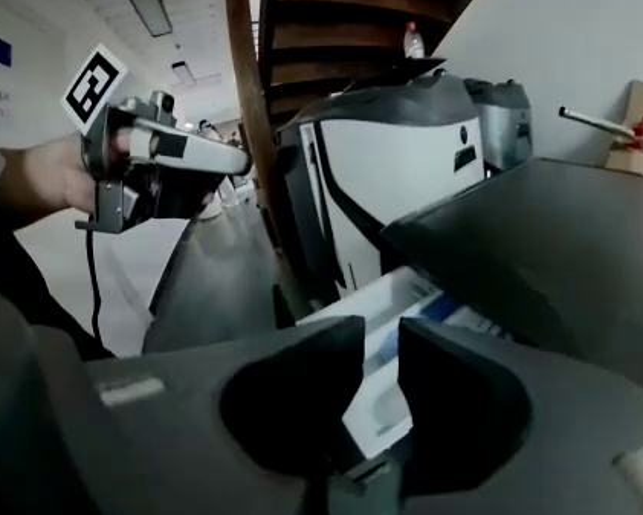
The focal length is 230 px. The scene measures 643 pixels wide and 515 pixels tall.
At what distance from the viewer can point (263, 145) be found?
1385mm

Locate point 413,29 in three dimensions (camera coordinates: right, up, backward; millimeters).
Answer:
(270, 762, -489)

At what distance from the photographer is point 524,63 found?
2.272 feet

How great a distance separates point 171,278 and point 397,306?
2547mm

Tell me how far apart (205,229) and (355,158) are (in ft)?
10.73

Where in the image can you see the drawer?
(403, 310)

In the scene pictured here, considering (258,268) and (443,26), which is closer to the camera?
(443,26)

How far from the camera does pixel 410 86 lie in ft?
1.34

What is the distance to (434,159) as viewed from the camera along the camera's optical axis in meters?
0.46

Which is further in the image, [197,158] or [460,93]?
[460,93]

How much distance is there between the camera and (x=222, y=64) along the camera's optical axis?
320.1cm

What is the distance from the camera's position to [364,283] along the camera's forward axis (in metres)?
0.75

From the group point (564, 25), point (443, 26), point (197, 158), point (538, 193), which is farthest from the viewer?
point (443, 26)

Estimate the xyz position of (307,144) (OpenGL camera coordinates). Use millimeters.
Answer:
(-54, 340, -654)

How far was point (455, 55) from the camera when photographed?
104.3 cm

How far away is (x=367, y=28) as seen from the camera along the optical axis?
3.281ft

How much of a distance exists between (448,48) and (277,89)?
132.6 centimetres

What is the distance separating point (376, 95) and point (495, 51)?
1371mm
